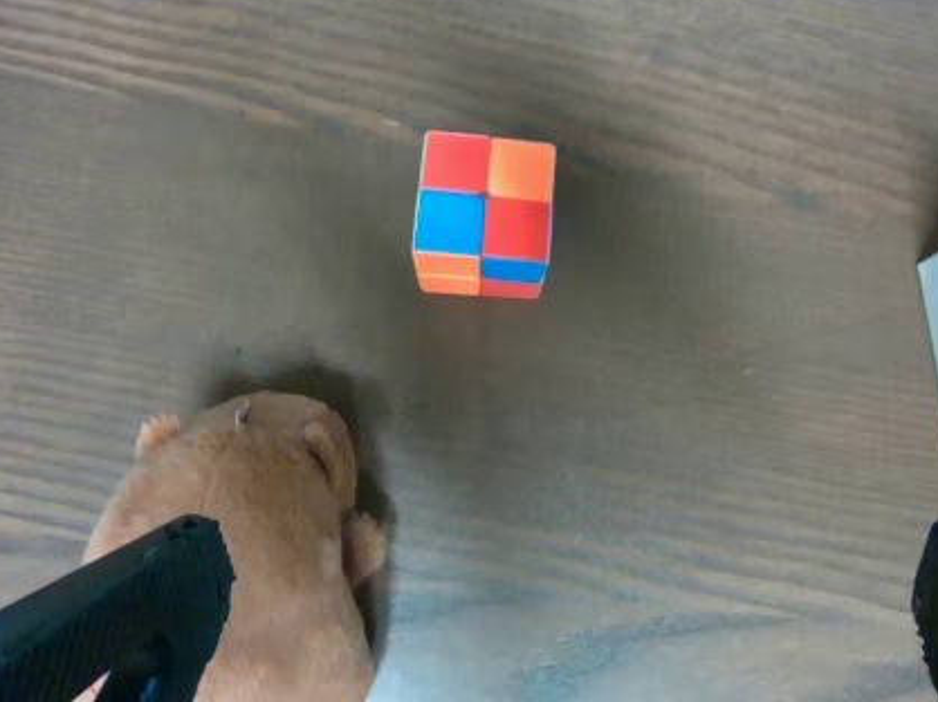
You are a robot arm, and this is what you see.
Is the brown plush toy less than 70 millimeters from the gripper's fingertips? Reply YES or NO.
NO
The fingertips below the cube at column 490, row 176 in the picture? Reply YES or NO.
YES
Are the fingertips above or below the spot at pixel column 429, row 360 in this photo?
below
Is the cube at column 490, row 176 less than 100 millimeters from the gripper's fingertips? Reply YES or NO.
NO
